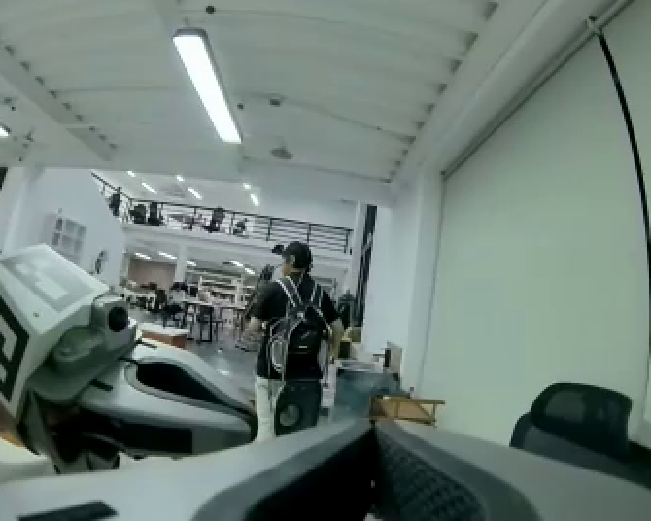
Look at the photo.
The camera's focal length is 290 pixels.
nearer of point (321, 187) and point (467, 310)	point (467, 310)
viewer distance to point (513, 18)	1.10 metres
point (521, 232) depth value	1.31 metres
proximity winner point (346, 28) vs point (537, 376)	point (537, 376)
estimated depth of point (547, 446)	0.66 metres
